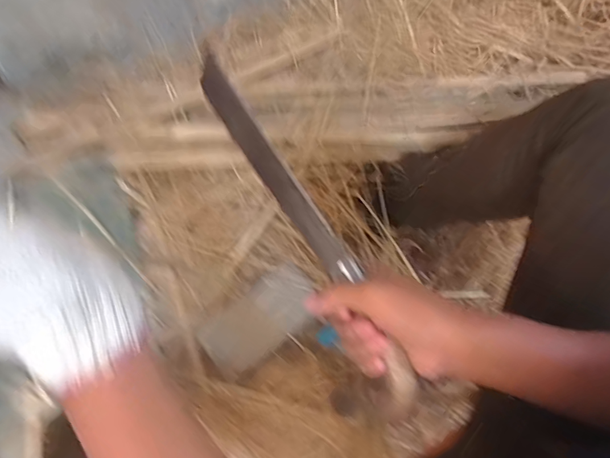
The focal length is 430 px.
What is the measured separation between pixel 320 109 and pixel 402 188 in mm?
233

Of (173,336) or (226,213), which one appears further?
(226,213)

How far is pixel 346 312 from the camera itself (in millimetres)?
355

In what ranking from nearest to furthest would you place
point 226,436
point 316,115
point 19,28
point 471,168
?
point 471,168 → point 226,436 → point 316,115 → point 19,28

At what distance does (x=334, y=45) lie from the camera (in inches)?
32.80

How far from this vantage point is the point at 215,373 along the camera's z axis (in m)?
0.717

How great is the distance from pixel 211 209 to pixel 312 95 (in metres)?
0.291

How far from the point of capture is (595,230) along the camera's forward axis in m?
0.415

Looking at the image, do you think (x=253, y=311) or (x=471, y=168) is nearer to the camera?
(x=471, y=168)

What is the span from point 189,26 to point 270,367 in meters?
0.713

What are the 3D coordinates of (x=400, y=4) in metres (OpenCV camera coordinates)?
(0.175, -0.409, 0.774)

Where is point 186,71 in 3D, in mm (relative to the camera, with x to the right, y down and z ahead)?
(-272, -361, 979)

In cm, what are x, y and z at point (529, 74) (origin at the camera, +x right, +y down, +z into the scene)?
(37.0, -25.5, 69.7)

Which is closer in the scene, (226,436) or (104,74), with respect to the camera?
(226,436)

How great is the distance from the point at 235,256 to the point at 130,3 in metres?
0.555

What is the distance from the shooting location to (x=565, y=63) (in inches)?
27.82

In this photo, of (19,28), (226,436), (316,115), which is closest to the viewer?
(226,436)

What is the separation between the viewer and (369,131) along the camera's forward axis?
29.53 inches

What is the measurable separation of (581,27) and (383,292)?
0.649 metres

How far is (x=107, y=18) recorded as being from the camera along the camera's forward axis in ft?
2.921

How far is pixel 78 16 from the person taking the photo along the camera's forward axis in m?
0.884

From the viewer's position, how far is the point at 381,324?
13.27 inches

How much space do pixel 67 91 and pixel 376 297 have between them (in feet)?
3.326
